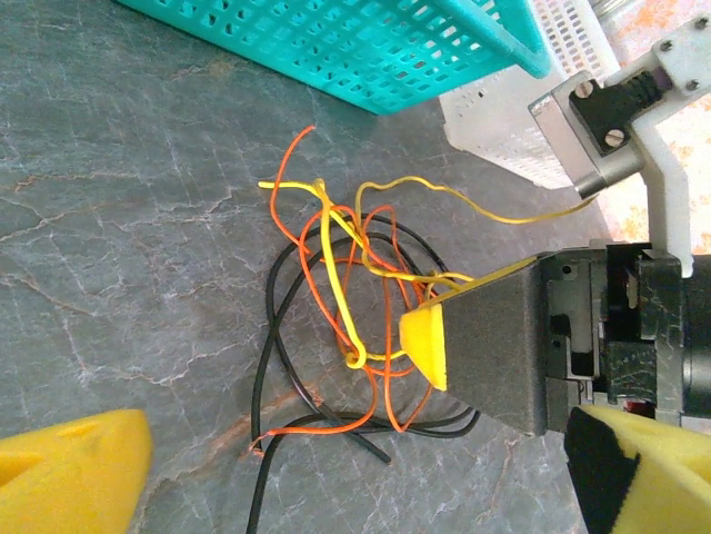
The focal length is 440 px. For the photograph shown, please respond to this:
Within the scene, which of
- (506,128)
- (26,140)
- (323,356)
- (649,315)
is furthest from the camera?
(506,128)

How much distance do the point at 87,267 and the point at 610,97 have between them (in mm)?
186

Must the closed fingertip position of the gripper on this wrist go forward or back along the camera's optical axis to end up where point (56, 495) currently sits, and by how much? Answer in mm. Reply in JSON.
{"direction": "back", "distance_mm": 25}

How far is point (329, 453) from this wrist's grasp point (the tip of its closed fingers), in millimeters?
105

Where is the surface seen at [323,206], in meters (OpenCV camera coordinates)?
(-0.013, -0.031, 0.219)

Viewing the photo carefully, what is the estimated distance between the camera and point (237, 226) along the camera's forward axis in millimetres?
199

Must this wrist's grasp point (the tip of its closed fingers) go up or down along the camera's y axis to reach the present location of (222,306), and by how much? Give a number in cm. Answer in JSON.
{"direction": "up", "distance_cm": 1.9}

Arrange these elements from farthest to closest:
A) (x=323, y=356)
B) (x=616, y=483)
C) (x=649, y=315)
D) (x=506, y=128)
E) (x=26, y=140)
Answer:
(x=506, y=128), (x=323, y=356), (x=26, y=140), (x=649, y=315), (x=616, y=483)

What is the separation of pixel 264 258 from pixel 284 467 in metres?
0.090

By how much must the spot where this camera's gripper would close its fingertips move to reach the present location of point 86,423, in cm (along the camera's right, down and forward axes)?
(-5.3, -0.4, -0.9)

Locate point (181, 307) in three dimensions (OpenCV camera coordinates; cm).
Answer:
(-6.5, 1.5, 16.8)

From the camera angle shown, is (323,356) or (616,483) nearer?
(616,483)

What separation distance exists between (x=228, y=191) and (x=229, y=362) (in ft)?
0.258

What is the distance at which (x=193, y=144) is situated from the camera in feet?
0.653

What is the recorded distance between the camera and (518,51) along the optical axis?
221 mm

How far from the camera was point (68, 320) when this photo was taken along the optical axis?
0.141 m

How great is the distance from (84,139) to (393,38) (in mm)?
152

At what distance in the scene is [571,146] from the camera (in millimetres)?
150

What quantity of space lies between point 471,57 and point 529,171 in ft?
0.699

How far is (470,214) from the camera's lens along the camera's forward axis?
0.353 m

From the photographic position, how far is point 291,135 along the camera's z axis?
245mm

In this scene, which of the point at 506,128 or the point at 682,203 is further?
the point at 506,128

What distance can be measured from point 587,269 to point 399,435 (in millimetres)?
124

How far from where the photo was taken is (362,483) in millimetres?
193

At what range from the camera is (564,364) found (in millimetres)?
147

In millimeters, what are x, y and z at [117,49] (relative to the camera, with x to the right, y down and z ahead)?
(-102, -96, 190)

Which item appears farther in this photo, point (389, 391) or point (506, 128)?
point (506, 128)
